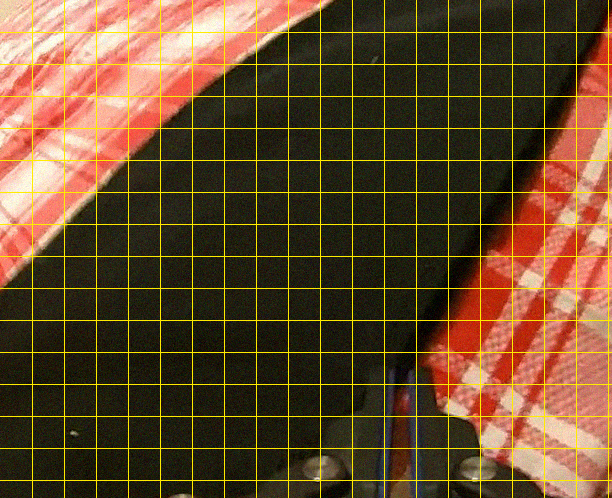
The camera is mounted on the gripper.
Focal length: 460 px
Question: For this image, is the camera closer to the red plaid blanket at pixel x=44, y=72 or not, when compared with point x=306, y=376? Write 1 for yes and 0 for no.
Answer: 0

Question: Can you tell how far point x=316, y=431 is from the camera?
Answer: 11.6 cm

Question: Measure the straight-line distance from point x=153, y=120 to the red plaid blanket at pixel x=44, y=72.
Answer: 29.9 cm

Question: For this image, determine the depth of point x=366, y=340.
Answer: 12.9 cm

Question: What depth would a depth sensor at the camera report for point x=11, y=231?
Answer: 23.0 cm

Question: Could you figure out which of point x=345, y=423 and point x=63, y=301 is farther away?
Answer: point x=63, y=301

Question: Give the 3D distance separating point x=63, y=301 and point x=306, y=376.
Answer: 10.2 cm

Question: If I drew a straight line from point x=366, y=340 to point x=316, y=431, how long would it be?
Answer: 3.1 cm

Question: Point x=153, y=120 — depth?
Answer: 25.2 cm

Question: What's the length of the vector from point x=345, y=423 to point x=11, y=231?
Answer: 23.7 cm

